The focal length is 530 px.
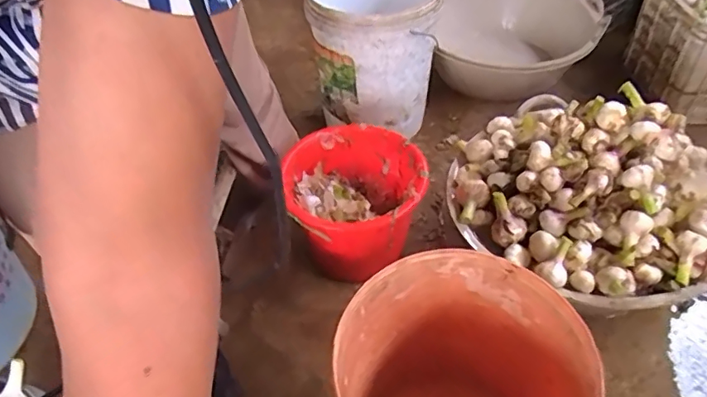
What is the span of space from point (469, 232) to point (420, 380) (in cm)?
29.2

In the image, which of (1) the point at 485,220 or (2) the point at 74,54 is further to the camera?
(1) the point at 485,220

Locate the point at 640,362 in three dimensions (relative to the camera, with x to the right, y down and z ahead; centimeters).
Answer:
(52.1, 29.9, 95.8)

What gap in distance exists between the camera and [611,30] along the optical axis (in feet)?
6.038

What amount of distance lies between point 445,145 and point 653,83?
0.676 meters

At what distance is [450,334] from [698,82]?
1.059 metres

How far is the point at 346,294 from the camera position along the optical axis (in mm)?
1127

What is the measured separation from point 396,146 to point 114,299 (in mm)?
917

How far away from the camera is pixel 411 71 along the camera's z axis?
1.279 meters

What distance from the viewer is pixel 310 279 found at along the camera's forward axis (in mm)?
1182

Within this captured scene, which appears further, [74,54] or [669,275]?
[669,275]

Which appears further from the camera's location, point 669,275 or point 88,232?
point 669,275

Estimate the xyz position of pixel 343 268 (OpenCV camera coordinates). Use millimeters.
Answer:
(-21, 152, 1149)

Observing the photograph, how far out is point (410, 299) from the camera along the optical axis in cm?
76.2

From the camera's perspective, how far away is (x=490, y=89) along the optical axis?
1522 millimetres

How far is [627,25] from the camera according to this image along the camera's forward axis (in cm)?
183.0

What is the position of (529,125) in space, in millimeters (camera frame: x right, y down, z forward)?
(354, -147, 1060)

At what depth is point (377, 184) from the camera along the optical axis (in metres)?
1.155

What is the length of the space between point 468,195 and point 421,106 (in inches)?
18.12

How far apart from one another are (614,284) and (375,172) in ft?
1.704

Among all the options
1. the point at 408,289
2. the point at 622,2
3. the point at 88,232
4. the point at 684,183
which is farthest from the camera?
the point at 622,2

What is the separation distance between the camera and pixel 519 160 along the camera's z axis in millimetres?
1006

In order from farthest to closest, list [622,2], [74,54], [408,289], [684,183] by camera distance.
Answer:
1. [622,2]
2. [684,183]
3. [408,289]
4. [74,54]
